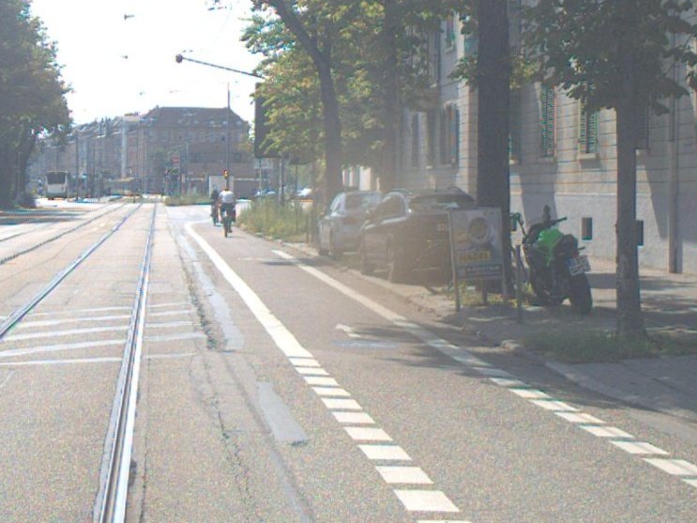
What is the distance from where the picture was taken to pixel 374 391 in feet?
39.9

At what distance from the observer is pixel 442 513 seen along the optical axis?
754 centimetres

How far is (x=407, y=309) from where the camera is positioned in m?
20.9

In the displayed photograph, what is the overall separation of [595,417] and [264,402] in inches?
95.0

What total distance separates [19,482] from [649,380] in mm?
7098

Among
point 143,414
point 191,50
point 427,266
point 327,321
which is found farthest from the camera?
point 191,50

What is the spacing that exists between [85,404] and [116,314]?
7.74 metres

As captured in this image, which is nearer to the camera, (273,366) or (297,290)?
(273,366)

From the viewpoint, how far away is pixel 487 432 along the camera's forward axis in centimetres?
1032

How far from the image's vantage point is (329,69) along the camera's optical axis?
1807 inches

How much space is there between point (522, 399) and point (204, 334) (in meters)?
4.93

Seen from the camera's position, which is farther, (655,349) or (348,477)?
(655,349)

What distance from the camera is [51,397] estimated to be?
11259 mm

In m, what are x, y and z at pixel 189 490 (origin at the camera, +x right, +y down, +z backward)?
(-0.84, 1.14, -7.97)

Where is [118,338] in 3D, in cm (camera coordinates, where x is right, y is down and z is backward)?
(-240, 77, -1569)

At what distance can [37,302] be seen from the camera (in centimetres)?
2055

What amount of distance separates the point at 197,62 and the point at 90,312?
39.9 meters

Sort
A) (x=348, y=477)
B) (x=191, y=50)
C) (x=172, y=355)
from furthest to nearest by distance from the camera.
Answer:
(x=191, y=50) → (x=172, y=355) → (x=348, y=477)

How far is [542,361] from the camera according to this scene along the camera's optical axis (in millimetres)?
15001

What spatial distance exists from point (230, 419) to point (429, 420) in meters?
1.42

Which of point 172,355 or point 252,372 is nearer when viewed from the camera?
point 252,372

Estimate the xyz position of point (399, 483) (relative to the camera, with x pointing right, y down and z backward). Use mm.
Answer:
(264, 1133, -8293)

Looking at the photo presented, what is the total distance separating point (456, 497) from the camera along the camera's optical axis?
8.01 meters
